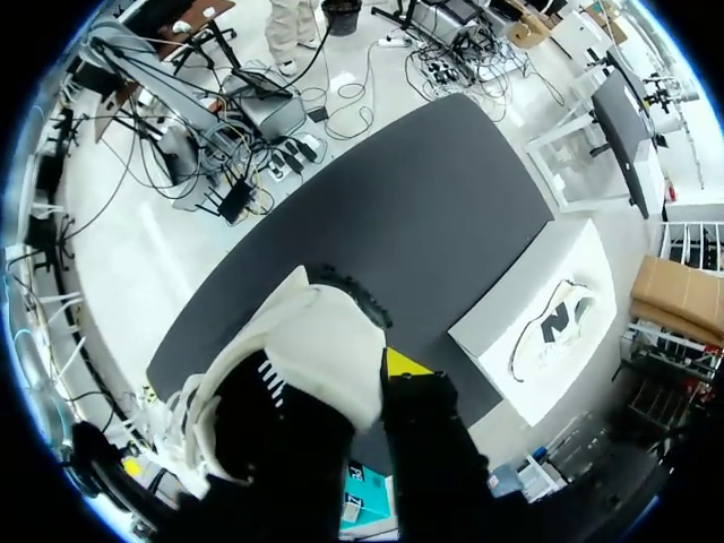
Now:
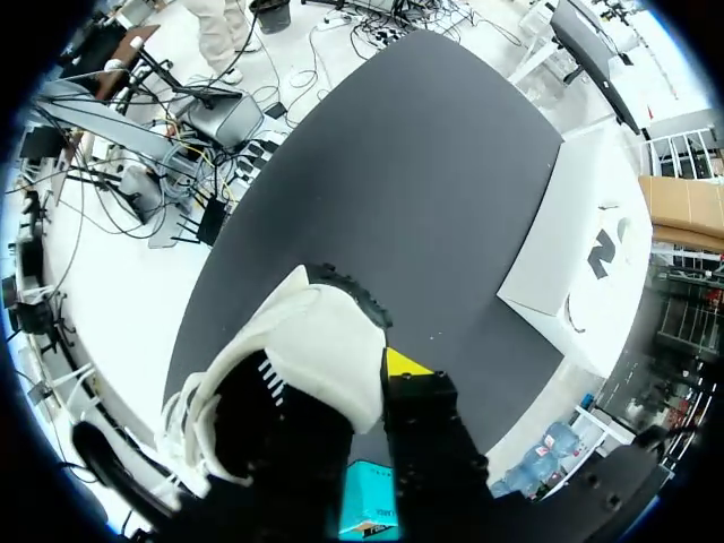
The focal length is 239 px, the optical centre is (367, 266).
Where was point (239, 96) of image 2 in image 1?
[289, 97]
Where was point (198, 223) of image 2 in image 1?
[222, 198]
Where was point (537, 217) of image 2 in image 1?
[502, 278]
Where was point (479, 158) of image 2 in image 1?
[465, 222]
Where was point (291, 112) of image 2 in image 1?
[331, 120]
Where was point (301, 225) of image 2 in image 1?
[314, 241]
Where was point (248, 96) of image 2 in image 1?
[297, 97]
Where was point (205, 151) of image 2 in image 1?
[246, 135]
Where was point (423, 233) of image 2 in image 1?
[402, 270]
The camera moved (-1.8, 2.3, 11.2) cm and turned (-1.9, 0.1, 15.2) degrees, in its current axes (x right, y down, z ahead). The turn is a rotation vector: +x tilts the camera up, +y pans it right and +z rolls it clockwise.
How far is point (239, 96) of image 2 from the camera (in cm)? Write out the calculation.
In image 1: (289, 97)
Lens distortion: too large to triangulate
Depth ≈ 65.3 cm
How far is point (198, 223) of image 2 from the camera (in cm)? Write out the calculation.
In image 1: (222, 198)
Lens distortion: too large to triangulate
Depth ≈ 88.5 cm
